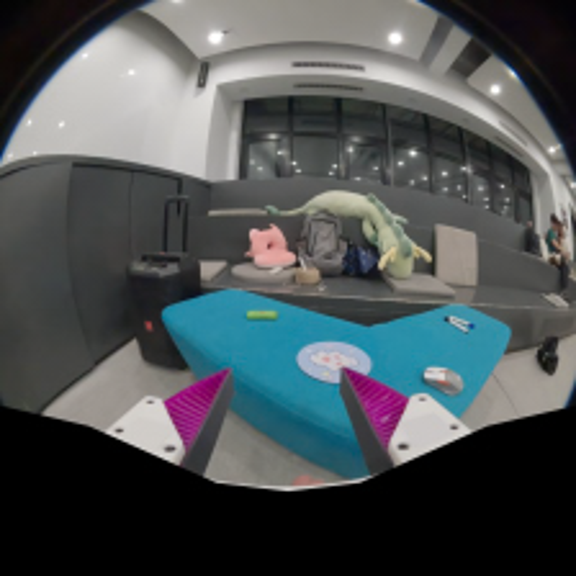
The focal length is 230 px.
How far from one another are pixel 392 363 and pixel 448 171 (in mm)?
3557

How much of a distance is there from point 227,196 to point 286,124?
61.56 inches

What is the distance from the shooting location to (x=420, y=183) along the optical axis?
2.629 meters

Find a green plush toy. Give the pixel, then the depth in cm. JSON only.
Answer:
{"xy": [389, 235], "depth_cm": 132.3}

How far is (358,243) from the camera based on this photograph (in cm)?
157.8

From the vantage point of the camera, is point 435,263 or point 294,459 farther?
point 435,263

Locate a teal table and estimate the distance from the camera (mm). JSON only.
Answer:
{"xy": [258, 348], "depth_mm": 624}

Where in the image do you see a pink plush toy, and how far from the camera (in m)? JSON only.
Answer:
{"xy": [268, 248], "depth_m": 1.619}

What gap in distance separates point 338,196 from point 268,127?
6.604 feet

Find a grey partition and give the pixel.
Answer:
[91, 245]

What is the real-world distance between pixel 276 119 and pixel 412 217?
232.3cm

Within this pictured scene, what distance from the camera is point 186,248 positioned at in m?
1.154

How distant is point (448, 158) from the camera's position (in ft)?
7.807

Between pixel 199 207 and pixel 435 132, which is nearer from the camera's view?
pixel 199 207

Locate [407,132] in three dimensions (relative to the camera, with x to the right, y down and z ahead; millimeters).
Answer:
(1791, -2322, 2396)

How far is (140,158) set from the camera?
1.966 metres

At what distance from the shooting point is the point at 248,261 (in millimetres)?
1758

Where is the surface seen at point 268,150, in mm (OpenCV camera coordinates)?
(-278, -1940, 2773)

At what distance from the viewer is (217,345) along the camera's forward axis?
2.042ft

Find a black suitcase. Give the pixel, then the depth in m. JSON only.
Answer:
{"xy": [163, 279], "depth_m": 0.854}

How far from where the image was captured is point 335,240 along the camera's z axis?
148.1 centimetres

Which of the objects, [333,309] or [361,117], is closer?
[333,309]
